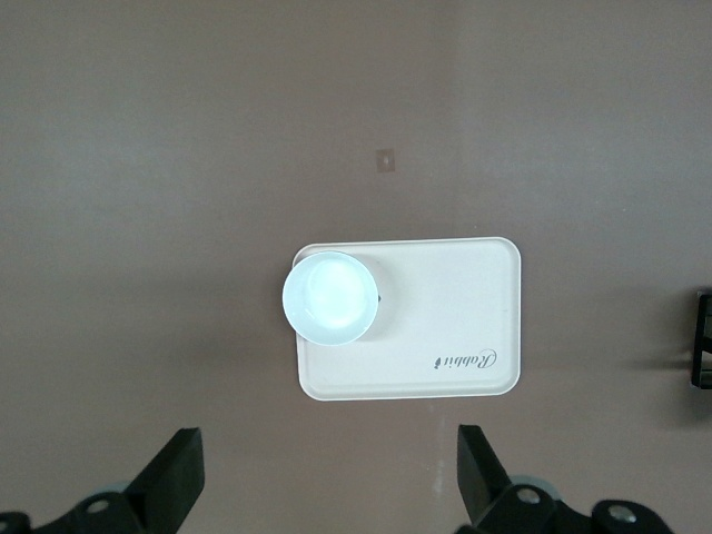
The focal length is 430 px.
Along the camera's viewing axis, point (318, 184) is 57 centimeters out.
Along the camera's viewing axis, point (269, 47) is 55 centimeters out.
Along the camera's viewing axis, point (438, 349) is 60 centimeters out.
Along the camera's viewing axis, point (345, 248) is 58 centimeters out.
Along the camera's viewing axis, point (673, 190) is 57 centimeters out.
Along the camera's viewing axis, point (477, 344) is 60 centimeters out.
